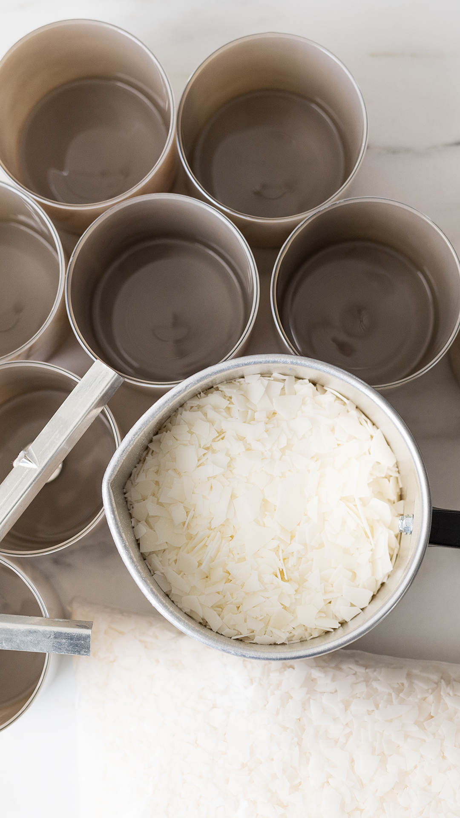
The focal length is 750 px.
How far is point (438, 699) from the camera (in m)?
0.377
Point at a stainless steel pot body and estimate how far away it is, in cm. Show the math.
Position in the image: (370, 409)
Edges: (102, 485), (429, 514)
Size in the image = √((429 - 102)² + (514 - 485)²) = 328 px
Actual size ≈ 14.1 cm
Depth = focal length · actual size / size in the image = 750 · 14.1 / 328 = 32.2 cm
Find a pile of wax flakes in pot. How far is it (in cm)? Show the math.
Position in the image: (268, 509)
Edges: (147, 447), (390, 570)
Size in the image = √((390 - 147)² + (570 - 447)²) = 272 px
Actual size ≈ 12.7 cm
Depth = focal length · actual size / size in the image = 750 · 12.7 / 272 = 35.0 cm
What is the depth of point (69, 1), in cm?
47.3
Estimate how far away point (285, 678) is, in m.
0.384
